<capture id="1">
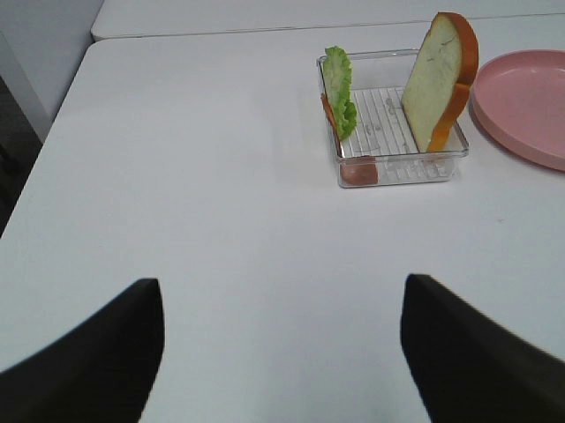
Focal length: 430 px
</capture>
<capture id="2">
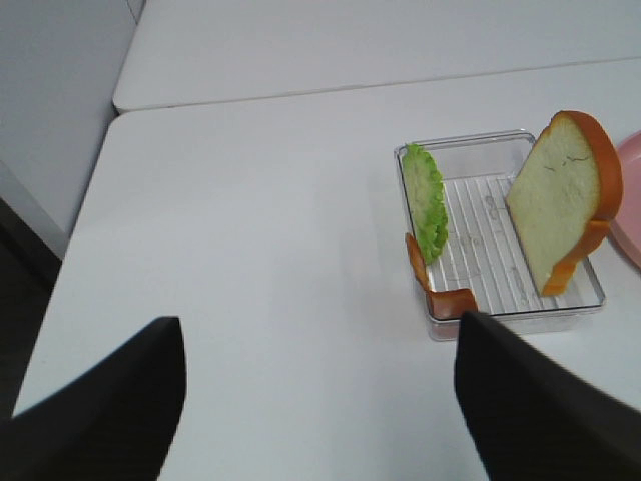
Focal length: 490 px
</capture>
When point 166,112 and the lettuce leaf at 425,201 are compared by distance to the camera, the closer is the lettuce leaf at 425,201.
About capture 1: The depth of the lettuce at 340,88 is 19.0 in.
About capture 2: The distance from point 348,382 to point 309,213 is 7.0 in.
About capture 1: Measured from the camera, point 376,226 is 17.2 in away.
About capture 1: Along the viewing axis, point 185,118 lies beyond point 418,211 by 4.2 in.
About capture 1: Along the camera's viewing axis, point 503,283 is 15.5 in out.
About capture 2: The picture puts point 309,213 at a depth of 20.1 in.
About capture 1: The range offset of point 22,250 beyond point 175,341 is 2.6 in.
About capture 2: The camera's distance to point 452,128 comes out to 22.3 in.
